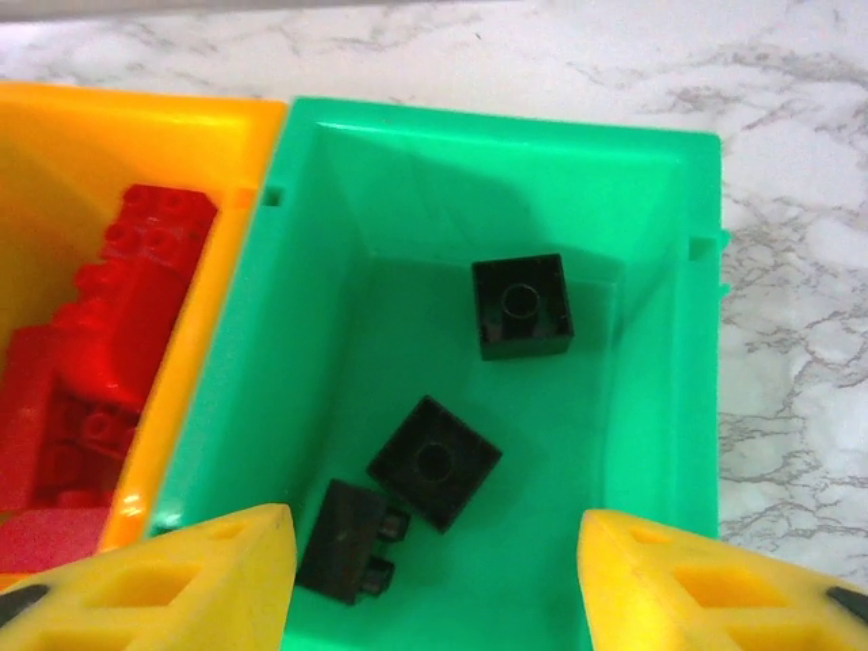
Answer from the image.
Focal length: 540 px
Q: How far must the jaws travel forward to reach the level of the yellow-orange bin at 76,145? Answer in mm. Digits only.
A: 123
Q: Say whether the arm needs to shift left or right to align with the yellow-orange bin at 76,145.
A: left
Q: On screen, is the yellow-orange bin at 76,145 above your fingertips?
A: yes
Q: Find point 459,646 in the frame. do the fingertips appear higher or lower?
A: higher
